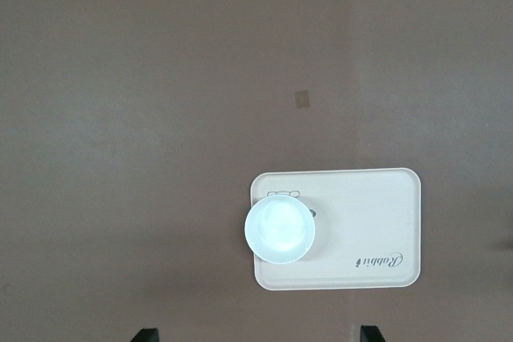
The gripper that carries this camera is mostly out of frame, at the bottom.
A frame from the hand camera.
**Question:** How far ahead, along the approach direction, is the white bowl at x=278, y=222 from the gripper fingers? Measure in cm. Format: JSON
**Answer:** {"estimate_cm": 44.7}

